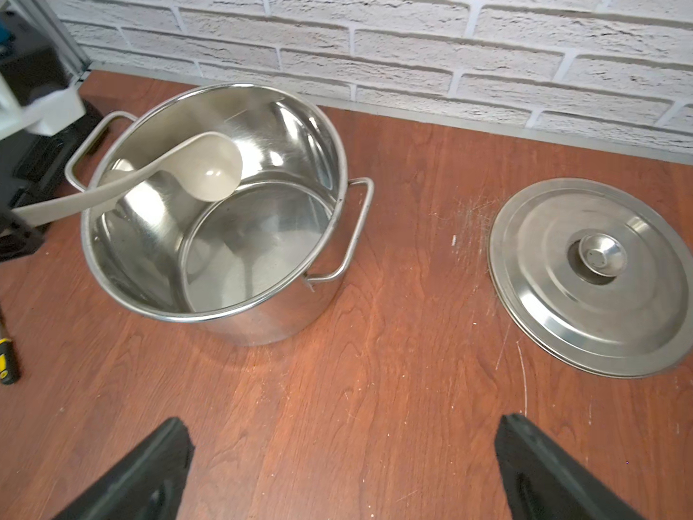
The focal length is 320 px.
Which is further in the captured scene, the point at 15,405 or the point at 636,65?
the point at 636,65

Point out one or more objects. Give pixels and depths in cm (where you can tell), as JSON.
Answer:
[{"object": "pot", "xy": [250, 318], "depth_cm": 28.9}, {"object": "round bowl", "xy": [212, 171]}]

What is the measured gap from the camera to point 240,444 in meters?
0.376

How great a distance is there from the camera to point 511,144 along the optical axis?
0.527 m

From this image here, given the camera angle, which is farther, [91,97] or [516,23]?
[91,97]

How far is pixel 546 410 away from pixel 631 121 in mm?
441

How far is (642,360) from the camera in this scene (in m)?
0.391

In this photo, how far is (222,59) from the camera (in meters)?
0.562

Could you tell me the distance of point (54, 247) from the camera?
1.586 feet

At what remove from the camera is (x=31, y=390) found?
1.336ft

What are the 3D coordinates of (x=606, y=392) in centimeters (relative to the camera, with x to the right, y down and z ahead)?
(30.9, 14.7, 38.5)

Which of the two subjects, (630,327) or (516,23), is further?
(516,23)

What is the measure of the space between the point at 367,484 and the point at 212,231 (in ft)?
1.214

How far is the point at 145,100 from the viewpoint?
606 millimetres

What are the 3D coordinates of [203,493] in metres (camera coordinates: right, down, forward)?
(-0.158, 0.240, 0.359)

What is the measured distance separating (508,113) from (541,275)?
0.920ft

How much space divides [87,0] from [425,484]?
0.849 m

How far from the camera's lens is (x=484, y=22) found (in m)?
0.443
